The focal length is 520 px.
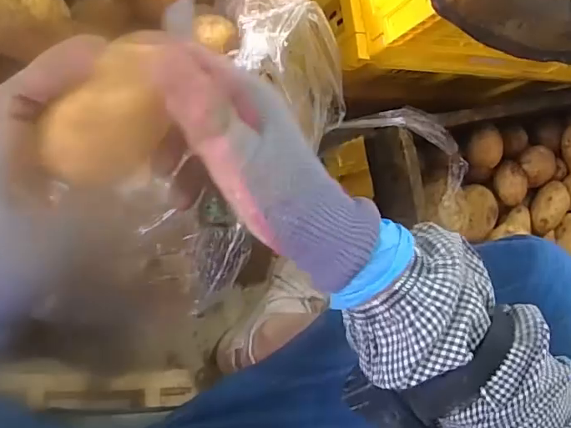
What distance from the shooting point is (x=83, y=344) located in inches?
26.41

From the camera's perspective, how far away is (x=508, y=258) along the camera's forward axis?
0.370 m

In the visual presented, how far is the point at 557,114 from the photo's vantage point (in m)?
0.934

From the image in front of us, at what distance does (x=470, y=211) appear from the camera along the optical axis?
71.0cm

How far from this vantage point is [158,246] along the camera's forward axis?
1.437 feet

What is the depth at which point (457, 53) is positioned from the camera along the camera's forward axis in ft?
2.026

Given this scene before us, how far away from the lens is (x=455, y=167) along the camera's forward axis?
0.666 m
